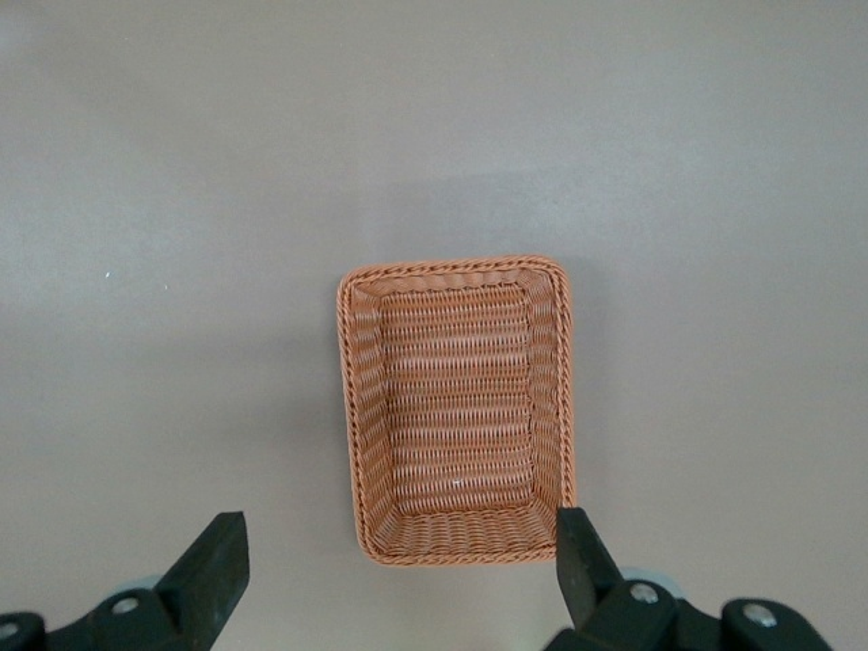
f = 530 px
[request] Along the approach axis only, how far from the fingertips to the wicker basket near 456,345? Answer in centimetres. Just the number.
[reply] 44
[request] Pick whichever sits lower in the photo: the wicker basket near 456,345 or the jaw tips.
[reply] The jaw tips
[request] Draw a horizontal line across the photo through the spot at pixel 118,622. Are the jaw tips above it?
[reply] Yes
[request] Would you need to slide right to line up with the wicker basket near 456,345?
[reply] Yes
